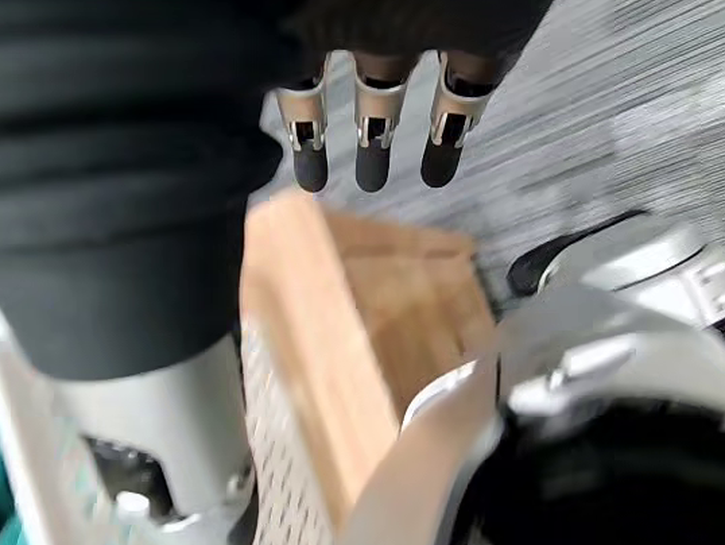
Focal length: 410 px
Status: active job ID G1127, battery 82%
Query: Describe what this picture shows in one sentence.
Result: A close view past black and metallic robot hand parts shows a light wooden object and a white surface with small slots, above a grey streaked surface.
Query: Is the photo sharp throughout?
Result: No, much of it is blurry, including the wooden object.
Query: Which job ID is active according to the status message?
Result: The active job ID is G1127.
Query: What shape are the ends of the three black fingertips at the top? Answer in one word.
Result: Rounded
Query: closest to cam between pixel 545,134 and pixel 415,292?
Result: pixel 415,292
Query: What's the depth of the point located at 369,306 in this frame?
Result: 25.3 cm
Query: Work out how far pixel 334,350 is from the camera's viewpoint.
Result: 23.4 cm
